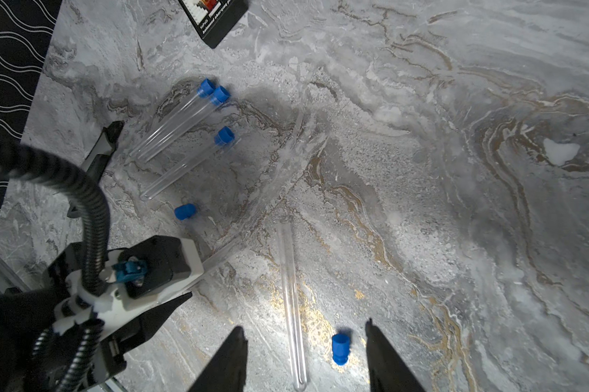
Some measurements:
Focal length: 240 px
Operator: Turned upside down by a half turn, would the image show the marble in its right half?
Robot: No.
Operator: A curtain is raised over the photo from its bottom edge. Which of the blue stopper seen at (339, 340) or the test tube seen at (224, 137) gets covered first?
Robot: The blue stopper.
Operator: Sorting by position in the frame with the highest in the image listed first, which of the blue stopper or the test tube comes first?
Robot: The test tube.
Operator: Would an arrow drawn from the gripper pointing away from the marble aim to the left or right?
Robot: Left.
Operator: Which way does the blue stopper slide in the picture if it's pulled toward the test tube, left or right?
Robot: Left.
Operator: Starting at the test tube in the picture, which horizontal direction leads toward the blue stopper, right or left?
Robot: Right.
